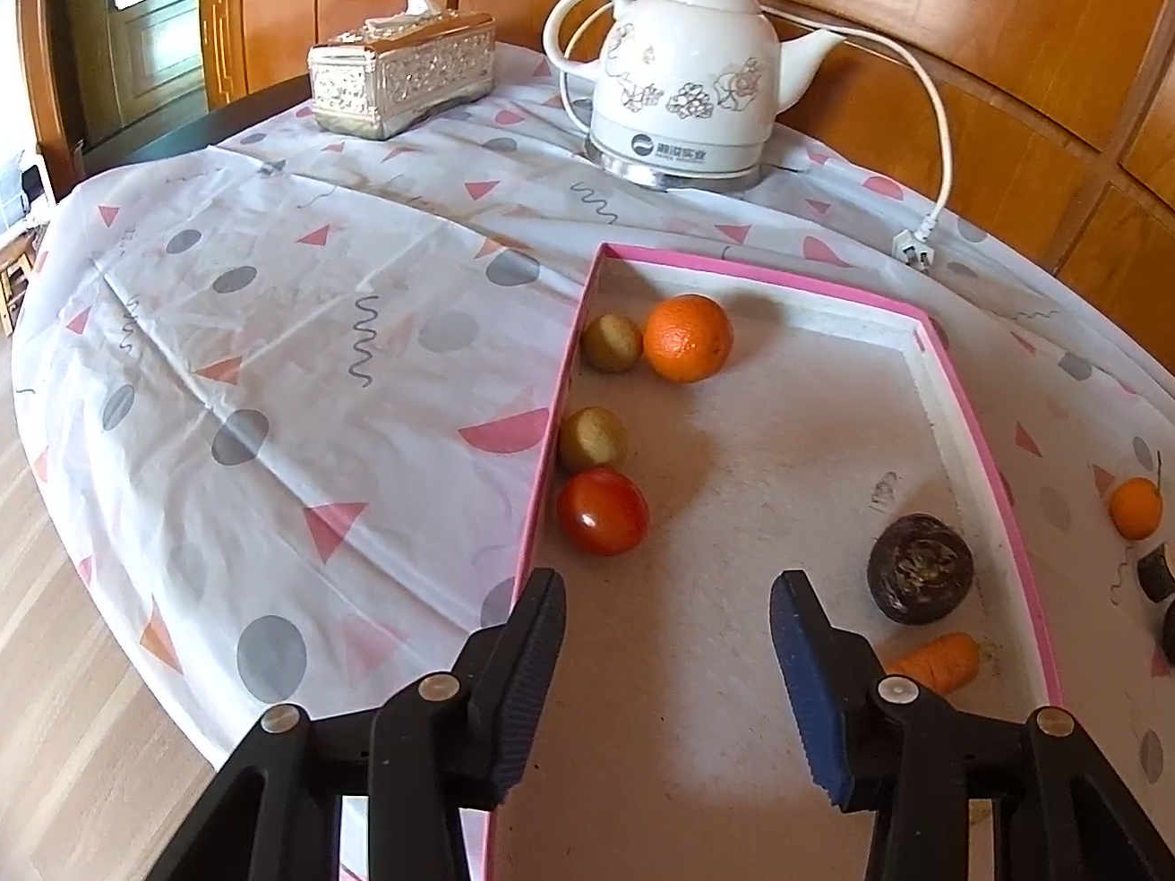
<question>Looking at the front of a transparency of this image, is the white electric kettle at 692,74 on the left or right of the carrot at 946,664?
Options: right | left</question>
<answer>left</answer>
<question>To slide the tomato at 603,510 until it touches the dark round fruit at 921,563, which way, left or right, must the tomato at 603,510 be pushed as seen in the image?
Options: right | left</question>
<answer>right</answer>
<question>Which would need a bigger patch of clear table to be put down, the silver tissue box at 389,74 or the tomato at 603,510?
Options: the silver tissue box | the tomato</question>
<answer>the silver tissue box</answer>
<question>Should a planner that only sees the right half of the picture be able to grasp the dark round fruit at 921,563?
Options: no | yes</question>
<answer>yes</answer>
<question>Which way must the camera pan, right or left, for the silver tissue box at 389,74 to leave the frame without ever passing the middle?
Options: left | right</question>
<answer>right</answer>
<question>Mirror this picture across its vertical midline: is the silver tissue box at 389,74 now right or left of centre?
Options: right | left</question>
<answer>right</answer>
